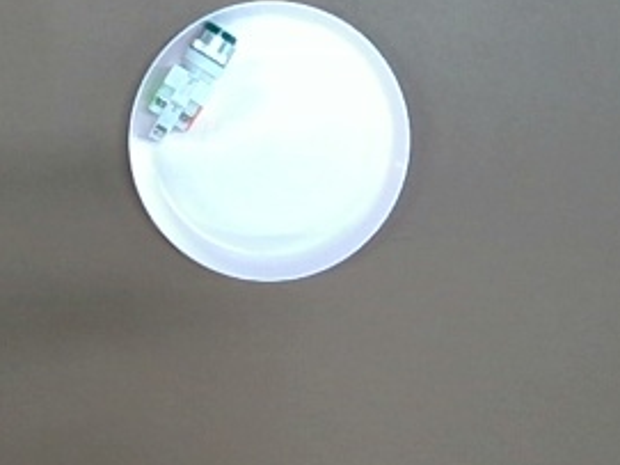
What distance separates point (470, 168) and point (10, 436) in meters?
0.37

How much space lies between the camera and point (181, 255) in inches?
23.82

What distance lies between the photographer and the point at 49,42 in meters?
0.57

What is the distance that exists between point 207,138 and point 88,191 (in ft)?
0.29

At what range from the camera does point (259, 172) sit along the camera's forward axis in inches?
23.53

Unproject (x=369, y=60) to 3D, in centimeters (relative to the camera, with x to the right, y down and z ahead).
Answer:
(3.8, -11.2, 58.0)

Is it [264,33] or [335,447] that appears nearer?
[264,33]

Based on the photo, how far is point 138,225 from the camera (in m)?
0.60

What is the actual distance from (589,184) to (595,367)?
0.423 feet

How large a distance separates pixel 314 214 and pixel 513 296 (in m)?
0.15

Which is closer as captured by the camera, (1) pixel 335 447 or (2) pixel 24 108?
(2) pixel 24 108

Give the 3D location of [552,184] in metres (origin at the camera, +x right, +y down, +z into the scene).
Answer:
(0.162, -0.033, 0.616)

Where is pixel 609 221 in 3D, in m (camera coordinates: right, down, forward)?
(0.201, -0.009, 0.623)

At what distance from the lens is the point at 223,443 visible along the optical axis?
63.1 centimetres

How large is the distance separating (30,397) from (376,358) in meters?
0.24

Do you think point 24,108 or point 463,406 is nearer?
point 24,108

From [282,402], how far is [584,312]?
0.713 ft

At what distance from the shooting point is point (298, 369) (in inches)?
24.64

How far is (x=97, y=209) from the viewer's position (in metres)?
0.59

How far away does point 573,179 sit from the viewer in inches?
24.26

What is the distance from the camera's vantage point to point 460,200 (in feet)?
2.01
